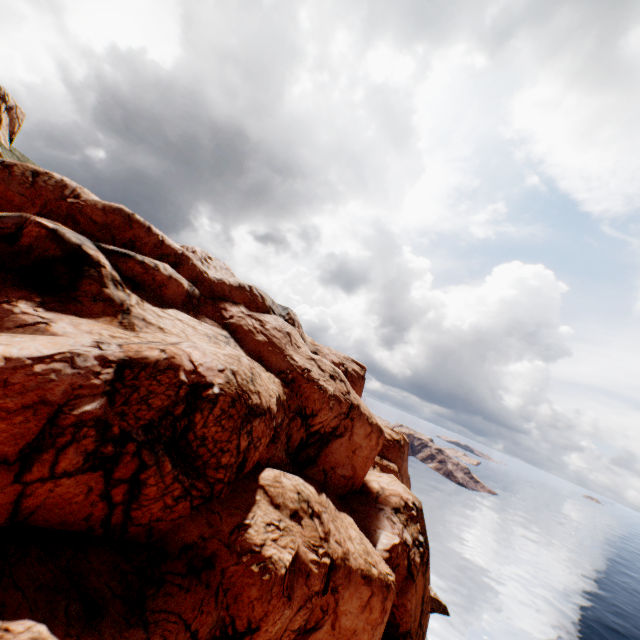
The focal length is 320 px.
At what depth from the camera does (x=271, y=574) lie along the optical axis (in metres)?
16.4

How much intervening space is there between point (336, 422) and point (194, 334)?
16704mm

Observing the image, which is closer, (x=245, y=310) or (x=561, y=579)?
(x=245, y=310)

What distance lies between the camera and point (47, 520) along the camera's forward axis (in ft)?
43.3

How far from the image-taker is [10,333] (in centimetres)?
1577

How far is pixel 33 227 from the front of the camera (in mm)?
20281

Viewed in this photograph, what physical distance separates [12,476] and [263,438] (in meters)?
12.4

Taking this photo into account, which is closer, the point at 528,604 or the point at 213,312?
the point at 213,312

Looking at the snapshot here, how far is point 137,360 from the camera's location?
54.6ft

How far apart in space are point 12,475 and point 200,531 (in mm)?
8666

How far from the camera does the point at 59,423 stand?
13398 mm

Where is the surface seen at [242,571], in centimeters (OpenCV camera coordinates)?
(-387, 1255, 1597)

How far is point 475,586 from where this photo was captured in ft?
183

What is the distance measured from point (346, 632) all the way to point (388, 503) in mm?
15328

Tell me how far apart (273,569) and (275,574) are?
0.24 m

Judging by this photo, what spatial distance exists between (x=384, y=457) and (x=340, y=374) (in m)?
25.0

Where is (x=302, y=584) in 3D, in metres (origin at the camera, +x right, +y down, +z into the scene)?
(-0.97, 14.70, 17.78)

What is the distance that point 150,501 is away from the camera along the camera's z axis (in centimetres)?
1511

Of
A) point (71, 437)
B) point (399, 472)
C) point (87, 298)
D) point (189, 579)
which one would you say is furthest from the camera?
point (399, 472)

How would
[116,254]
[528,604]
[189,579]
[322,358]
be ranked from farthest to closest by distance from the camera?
[528,604] > [322,358] > [116,254] > [189,579]

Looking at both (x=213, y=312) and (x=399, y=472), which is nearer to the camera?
(x=213, y=312)

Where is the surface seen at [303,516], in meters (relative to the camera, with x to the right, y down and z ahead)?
(-1.08, 12.84, 20.91)

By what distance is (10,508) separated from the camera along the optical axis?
12375 mm
